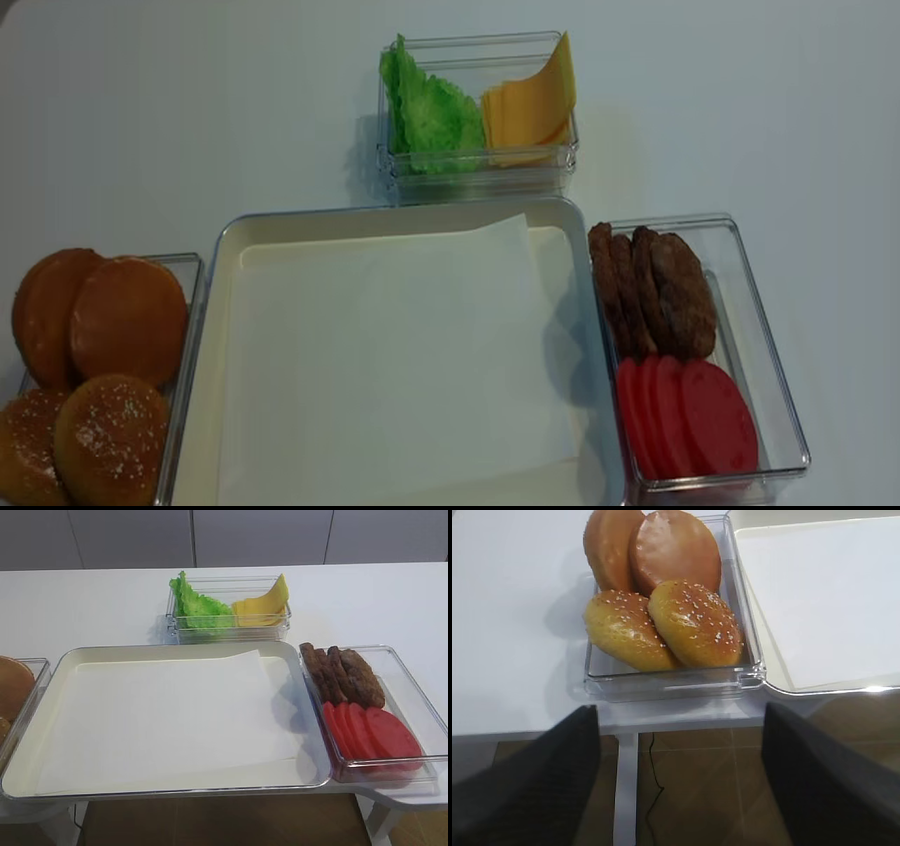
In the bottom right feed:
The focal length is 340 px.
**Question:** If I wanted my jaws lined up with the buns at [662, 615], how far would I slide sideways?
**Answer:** Roughly 0.009 meters to the left.

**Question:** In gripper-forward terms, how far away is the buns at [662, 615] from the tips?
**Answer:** It's 0.140 meters.

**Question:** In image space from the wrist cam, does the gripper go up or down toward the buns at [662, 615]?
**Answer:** Move the hand up.

